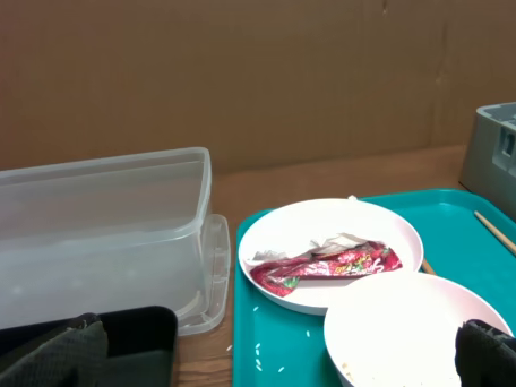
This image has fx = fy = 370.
**Question:** How far should the hand move laterally to line up with the shiny crinkled red wrapper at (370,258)? Answer in m. Digits only. Positive means left.
**Answer:** -0.082

**Question:** how far left or right do the fingers have to go to be in line with the white plate at (310,220)
Answer in m. Digits only. Use signs: + is left.
**Answer:** -0.032

**Question:** how far ahead of the gripper tips is the white plate at (310,220) along its axis
Answer in m. Digits only.
**Answer:** 0.320

**Question:** how far till the fingertips are even with the shiny crinkled red wrapper
Answer in m. Digits only.
**Answer:** 0.220

